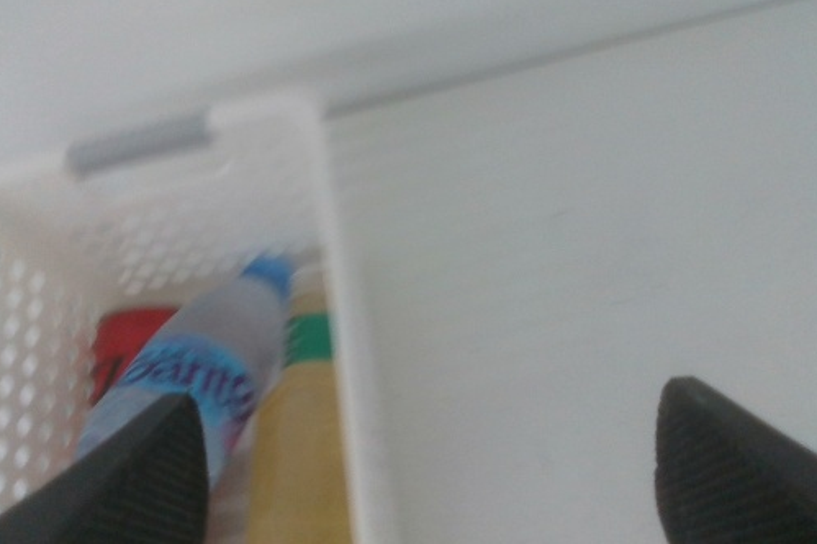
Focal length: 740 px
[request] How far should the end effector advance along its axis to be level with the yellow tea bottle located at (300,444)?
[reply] 20.0 cm.
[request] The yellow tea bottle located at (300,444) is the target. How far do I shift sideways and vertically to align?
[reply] Left 5.5 cm / down 14.3 cm.
